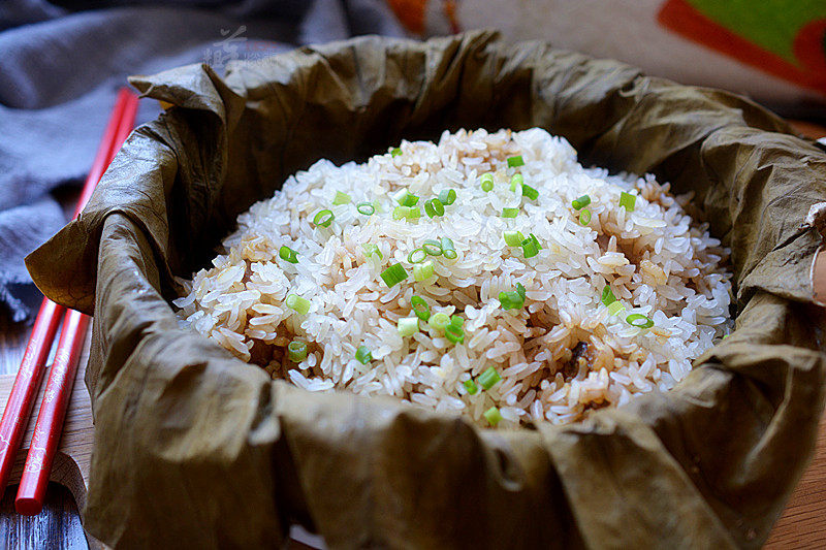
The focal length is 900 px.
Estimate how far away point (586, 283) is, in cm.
28.9
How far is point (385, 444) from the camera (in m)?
0.214
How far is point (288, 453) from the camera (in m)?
0.220
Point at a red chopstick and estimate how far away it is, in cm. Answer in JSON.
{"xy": [66, 340], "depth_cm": 30.7}
